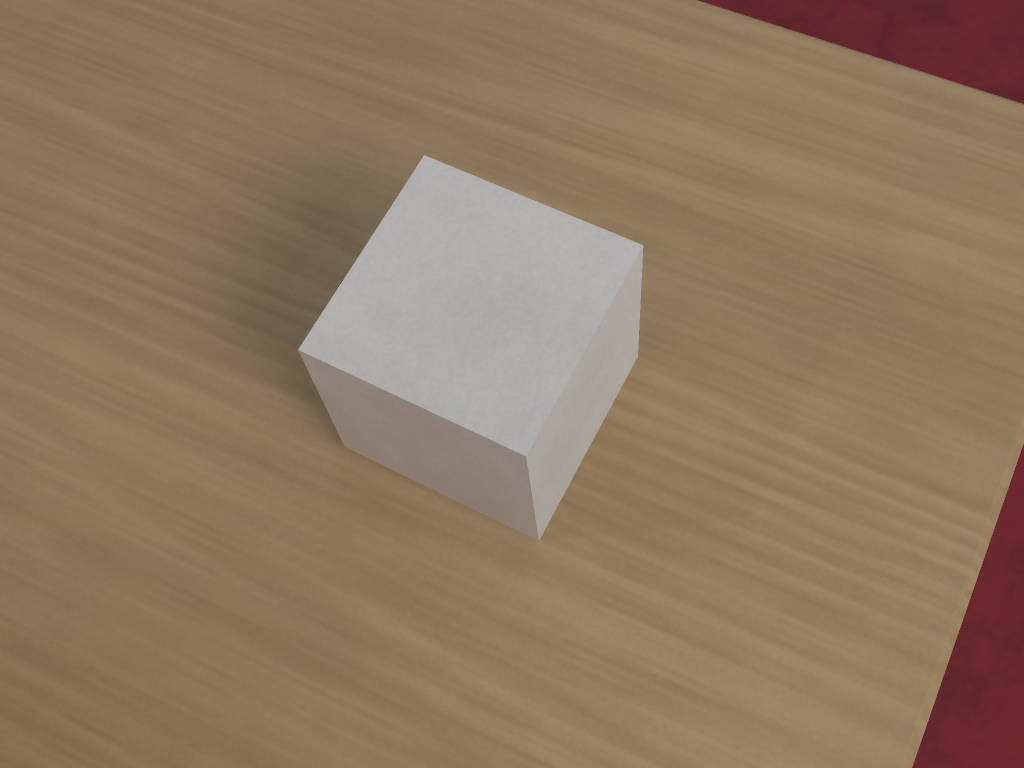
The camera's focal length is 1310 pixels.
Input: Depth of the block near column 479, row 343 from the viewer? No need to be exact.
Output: 20 centimetres
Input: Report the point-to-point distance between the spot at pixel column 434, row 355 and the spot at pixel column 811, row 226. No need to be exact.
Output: 9 centimetres
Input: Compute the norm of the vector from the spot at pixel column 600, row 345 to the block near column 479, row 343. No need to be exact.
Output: 2 centimetres
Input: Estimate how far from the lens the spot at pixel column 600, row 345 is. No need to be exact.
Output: 21 centimetres
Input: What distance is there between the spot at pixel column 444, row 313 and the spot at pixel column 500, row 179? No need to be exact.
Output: 7 centimetres
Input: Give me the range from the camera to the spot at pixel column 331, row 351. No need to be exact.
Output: 21 centimetres
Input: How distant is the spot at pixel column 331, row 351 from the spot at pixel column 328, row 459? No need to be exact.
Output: 4 centimetres
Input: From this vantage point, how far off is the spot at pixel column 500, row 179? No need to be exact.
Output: 27 centimetres
